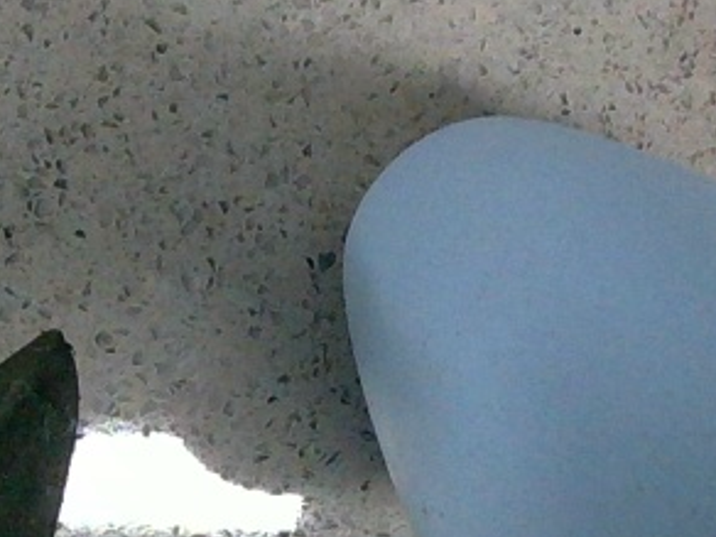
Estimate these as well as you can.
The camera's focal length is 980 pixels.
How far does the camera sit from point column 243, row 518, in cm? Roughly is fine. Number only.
18
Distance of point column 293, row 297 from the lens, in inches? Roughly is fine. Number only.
7
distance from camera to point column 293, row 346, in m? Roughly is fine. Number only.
0.18
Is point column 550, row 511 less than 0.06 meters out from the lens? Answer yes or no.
no
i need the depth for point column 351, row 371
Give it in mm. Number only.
188
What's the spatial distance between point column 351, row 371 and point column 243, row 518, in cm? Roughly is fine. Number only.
3
